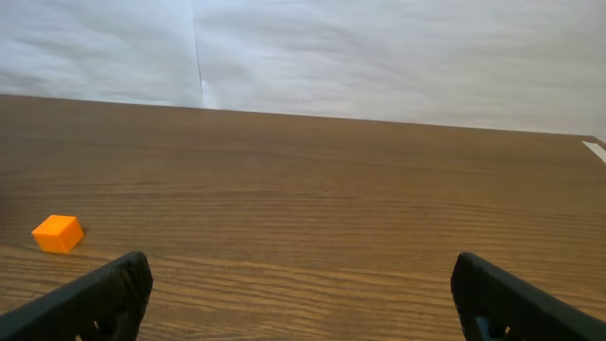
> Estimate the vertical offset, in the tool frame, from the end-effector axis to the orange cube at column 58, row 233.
Down by 0.119 m.
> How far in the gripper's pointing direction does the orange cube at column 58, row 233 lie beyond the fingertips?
0.158 m.
